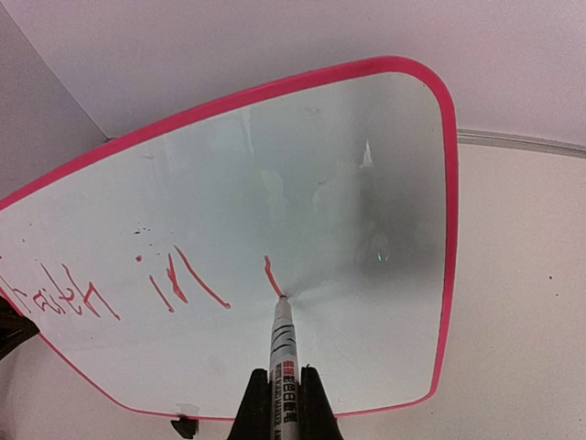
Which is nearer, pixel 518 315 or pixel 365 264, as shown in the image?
pixel 365 264

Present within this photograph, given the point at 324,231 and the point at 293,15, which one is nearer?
the point at 324,231

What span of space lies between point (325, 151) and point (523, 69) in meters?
0.399

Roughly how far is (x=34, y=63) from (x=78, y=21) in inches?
7.66

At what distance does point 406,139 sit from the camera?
0.114m

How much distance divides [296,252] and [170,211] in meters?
0.062

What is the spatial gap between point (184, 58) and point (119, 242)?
427 millimetres

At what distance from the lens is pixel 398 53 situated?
14.43 inches

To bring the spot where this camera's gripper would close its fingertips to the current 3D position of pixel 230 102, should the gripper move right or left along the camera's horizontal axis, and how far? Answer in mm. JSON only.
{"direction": "left", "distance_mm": 23}

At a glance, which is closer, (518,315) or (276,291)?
(276,291)

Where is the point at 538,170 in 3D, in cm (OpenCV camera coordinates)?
(35.4, -7.0, 34.1)

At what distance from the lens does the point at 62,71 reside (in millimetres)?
537

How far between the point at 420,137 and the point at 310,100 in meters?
0.045

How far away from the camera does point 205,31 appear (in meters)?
0.411

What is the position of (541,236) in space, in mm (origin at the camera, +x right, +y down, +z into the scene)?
(311, 19, 298)

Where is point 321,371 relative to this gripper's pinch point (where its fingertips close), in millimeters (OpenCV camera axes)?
(23, 57, 113)

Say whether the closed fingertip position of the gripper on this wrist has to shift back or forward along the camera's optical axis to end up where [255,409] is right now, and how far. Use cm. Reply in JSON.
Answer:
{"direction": "back", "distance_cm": 2.3}

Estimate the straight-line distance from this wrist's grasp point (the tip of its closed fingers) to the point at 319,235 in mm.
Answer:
67

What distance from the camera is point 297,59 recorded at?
42.2cm

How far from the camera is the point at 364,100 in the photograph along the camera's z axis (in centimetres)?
10.7

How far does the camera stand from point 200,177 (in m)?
0.129

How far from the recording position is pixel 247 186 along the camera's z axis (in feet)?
0.427

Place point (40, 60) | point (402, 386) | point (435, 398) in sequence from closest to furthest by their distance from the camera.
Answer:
point (402, 386)
point (435, 398)
point (40, 60)

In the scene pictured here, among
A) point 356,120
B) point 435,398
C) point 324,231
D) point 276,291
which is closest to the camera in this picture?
point 356,120

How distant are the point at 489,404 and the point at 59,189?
1.275ft

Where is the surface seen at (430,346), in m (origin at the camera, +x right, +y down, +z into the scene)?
(0.097, 0.084, 0.186)

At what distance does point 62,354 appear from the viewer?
24.5cm
